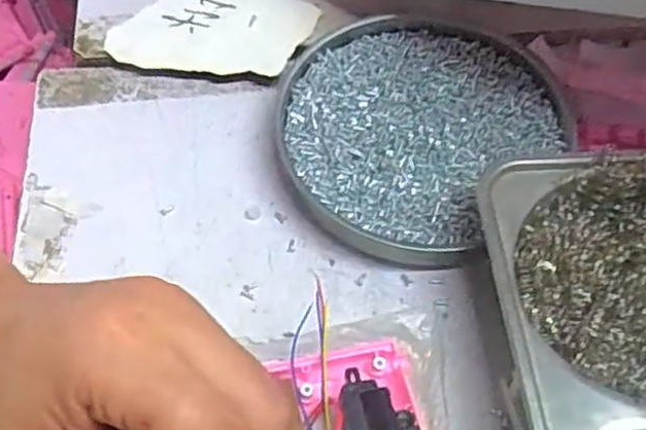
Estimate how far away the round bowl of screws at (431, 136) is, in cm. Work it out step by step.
Edges: (274, 142), (576, 142)
Actual span ≈ 14.6 cm
Span in pixels = 576 − 274 = 302 px
Focal length ≈ 720 px
Distance = focal length × actual span / span in pixels = 720 × 14.6 / 302 = 34.8 cm
